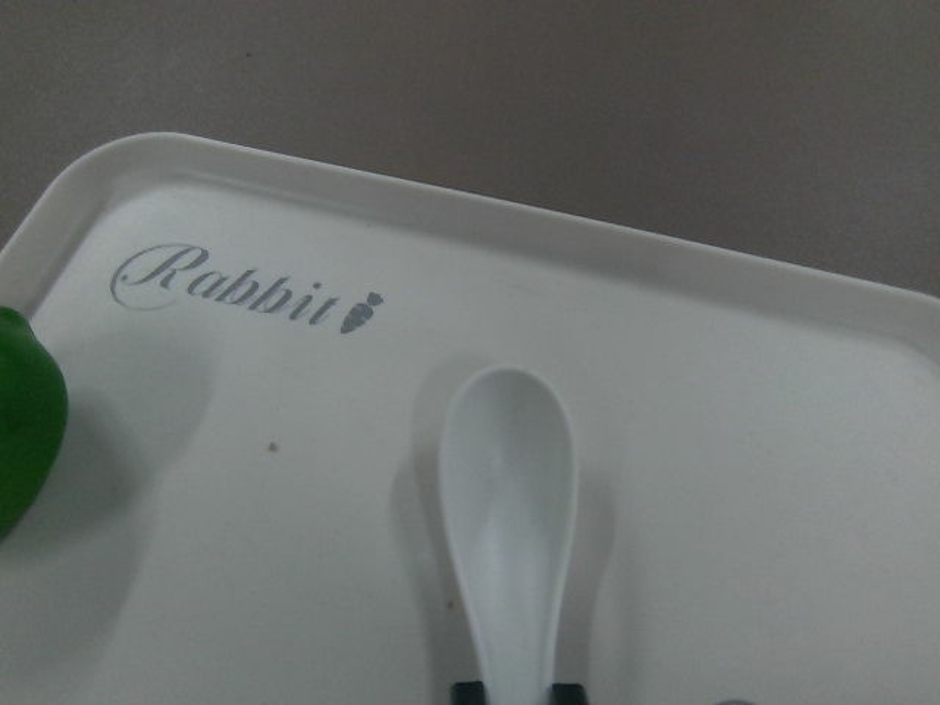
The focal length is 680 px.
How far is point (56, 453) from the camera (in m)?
0.181
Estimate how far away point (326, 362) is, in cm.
20.6
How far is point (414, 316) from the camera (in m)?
0.213
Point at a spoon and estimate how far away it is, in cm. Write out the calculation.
Position in the image: (507, 451)
Edges: (447, 536), (572, 536)
Apparent span = 572 - 447 = 125 px
Actual span ~ 3.0 cm
Distance from the camera = focal length * actual span / apparent span = 680 * 3.0 / 125 = 16.3 cm
